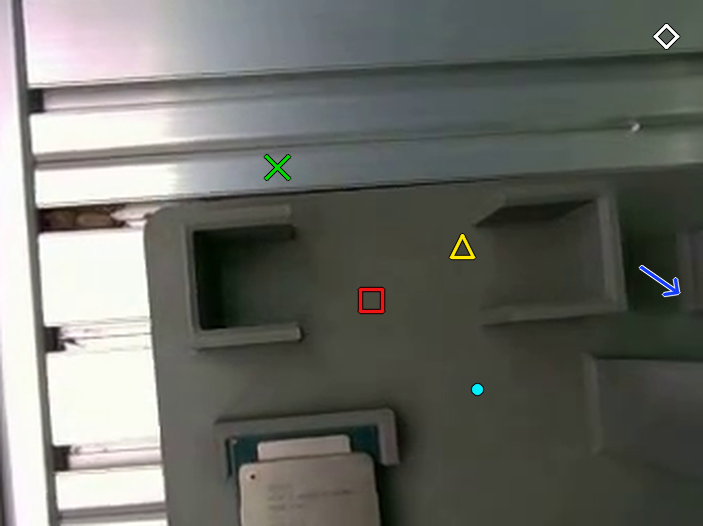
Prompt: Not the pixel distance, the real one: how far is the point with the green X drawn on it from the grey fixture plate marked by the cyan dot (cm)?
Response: 9.9cm

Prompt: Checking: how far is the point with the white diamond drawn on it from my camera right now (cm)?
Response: 29.4cm

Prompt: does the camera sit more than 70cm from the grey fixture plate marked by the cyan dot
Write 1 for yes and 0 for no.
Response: 0

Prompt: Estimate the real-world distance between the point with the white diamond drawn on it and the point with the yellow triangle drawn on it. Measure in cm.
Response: 10.2cm

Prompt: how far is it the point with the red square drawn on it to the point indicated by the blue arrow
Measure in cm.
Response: 10.3cm

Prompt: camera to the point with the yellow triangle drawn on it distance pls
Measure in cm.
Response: 27.5cm

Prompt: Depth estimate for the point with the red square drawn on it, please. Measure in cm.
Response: 27.1cm

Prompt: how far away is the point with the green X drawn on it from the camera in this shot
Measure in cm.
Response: 27.9cm

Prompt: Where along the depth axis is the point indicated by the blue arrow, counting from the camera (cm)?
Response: 28.1cm

